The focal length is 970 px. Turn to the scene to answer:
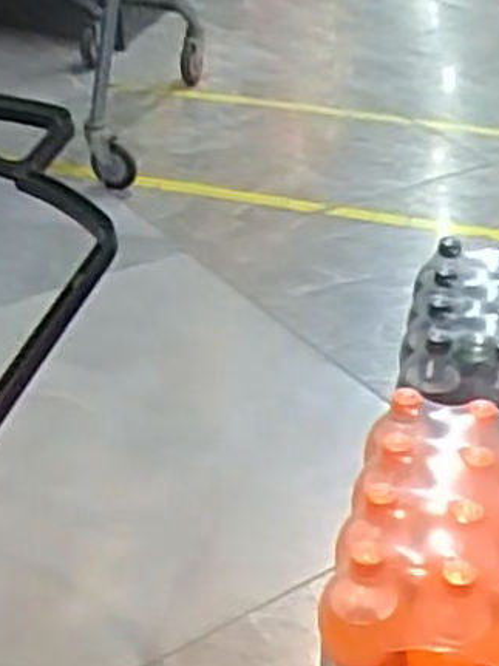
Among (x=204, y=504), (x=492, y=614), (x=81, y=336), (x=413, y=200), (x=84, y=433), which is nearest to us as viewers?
(x=492, y=614)

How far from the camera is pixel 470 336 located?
1160 mm

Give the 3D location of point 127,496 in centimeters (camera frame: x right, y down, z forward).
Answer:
(-16.1, 21.7, 128.2)

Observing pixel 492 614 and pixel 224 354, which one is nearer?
pixel 492 614

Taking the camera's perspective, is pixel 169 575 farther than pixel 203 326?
No

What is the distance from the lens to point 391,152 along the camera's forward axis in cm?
252.4

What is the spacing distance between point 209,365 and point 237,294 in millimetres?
239

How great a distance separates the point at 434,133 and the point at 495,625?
6.618 feet

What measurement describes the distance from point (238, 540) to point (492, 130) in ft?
5.892

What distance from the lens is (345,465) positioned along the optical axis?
1293 millimetres

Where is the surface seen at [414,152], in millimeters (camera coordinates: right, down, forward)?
(424, -455, 2533)

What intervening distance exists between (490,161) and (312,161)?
0.449 m

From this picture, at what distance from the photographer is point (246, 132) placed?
8.449ft

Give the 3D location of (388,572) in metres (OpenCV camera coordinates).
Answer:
(0.122, 0.210, 0.827)

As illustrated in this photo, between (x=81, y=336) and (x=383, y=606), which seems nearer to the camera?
(x=383, y=606)

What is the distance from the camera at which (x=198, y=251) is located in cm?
197.6

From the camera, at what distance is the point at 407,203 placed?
2.272 m

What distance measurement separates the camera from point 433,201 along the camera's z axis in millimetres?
2233

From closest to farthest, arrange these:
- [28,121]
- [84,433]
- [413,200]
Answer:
[28,121] → [84,433] → [413,200]

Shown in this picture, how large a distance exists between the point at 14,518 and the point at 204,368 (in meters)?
0.453

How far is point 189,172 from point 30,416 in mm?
1159

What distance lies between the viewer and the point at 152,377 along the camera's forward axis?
1556 mm

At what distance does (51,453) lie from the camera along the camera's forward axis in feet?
4.512
